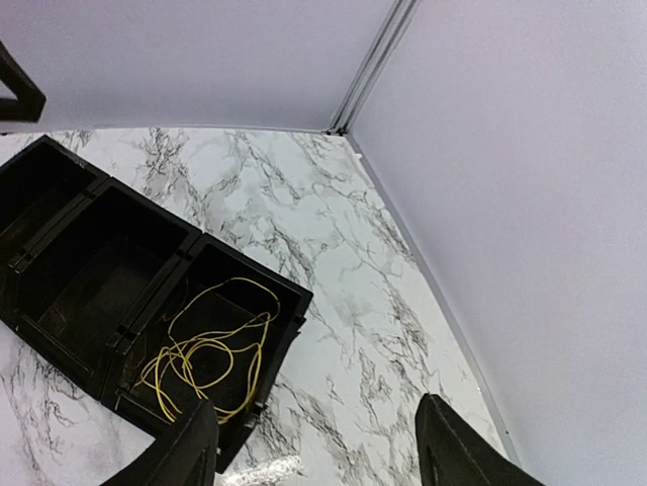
the black bin located at x=45, y=179 L-R distance from jaws:
left 333mm
the black tray located at x=79, y=286 L-R distance from jaws:
left 249mm
